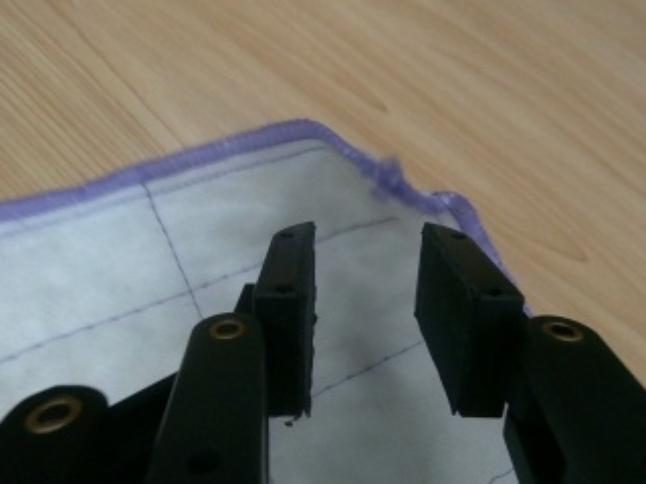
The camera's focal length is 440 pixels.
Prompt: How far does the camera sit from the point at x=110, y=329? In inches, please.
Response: about 5.2 inches

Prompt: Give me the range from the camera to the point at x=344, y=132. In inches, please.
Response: about 6.9 inches

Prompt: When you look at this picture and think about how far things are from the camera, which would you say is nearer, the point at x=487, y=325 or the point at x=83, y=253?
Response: the point at x=487, y=325

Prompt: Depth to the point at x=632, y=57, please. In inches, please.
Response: about 8.8 inches

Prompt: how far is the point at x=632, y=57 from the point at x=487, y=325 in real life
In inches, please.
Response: about 9.0 inches

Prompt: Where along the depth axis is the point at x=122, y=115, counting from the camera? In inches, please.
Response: about 6.3 inches

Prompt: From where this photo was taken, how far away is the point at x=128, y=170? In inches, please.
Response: about 6.0 inches

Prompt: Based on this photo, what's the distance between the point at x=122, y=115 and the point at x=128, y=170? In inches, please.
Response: about 0.9 inches

